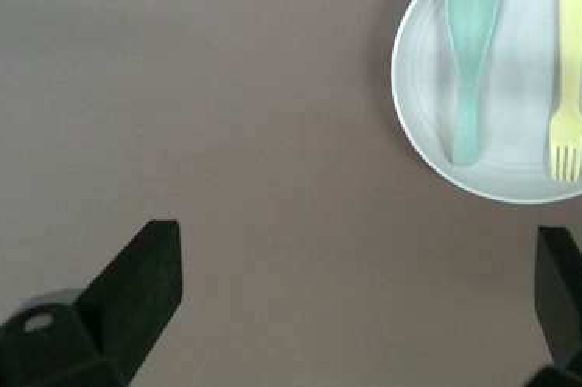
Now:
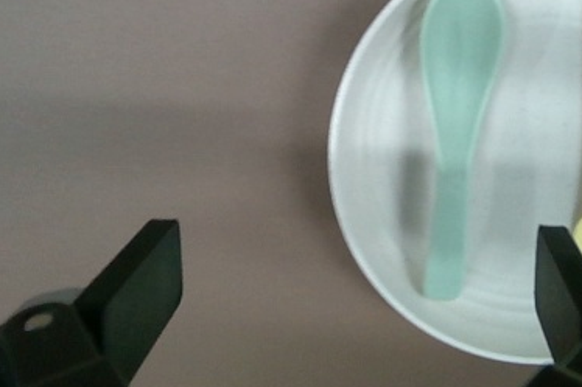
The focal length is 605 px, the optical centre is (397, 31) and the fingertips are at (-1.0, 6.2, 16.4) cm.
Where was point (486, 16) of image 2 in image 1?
out of view
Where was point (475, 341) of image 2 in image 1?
[488, 190]
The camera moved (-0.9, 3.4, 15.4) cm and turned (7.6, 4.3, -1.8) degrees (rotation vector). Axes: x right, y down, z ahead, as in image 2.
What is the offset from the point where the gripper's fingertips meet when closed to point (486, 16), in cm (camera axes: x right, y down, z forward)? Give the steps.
Same point in image 1: out of view, so can't triangulate
Estimated depth ≈ 26.4 cm
Right of the camera = (x − centre x) × depth ÷ focal length = (486 − 397) × 26.4 ÷ 605 = 3.9 cm
Down from the camera = (y − centre y) × depth ÷ focal length = (16 − 31) × 26.4 ÷ 605 = -0.7 cm
Offset = (right, down, depth) − fingertips = (3.9, -0.7, 26.4) − (-1.0, 6.2, 16.4) = (4.9, -6.9, 10.0) cm
Is that point where the fingertips would close? no
